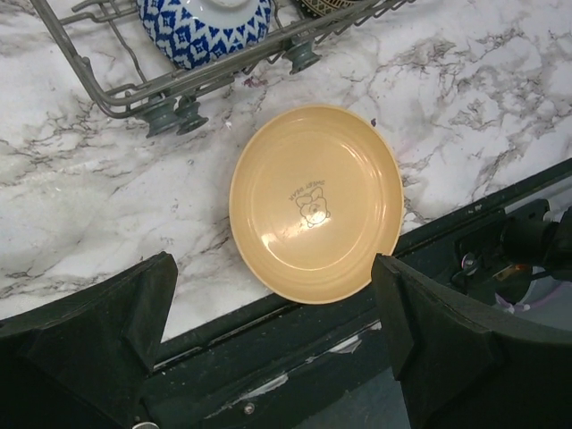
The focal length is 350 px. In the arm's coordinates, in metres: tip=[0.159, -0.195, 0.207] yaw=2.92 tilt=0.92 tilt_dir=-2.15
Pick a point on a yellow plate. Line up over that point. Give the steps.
Yellow plate: pixel (316, 191)
Going straight down, the gripper lands at: (193, 233)
Error right in the image ≈ 0.130 m
Error up in the image ≈ 0.042 m
Image right, in the arm's axes = (cos(yaw), sin(yaw)) = (cos(2.92), sin(2.92)) = (-0.976, 0.220)
Image up, in the arm's axes = (-sin(yaw), cos(yaw)) = (-0.220, -0.976)
Move = error right * image right + error up * image up = 0.130 * (-0.976, 0.220) + 0.042 * (-0.220, -0.976) = (-0.136, -0.012) m
Goal = tip + move = (0.159, -0.195) + (-0.136, -0.012) = (0.023, -0.207) m
Distance to move = sqrt((-0.136)^2 + (-0.012)^2) = 0.137 m
Lined up to begin with (within 0.02 m)? 0.137 >= 0.02, so no
